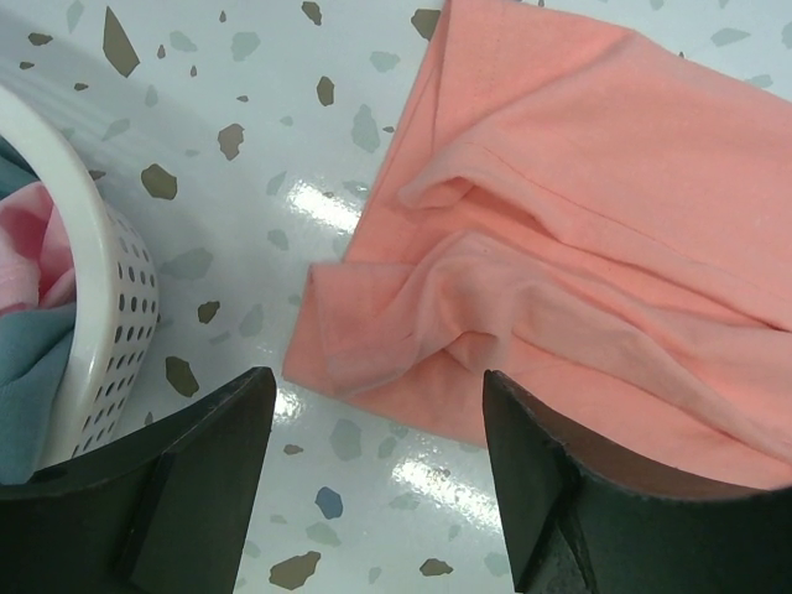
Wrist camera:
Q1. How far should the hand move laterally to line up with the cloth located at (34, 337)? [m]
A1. Left by 0.095 m

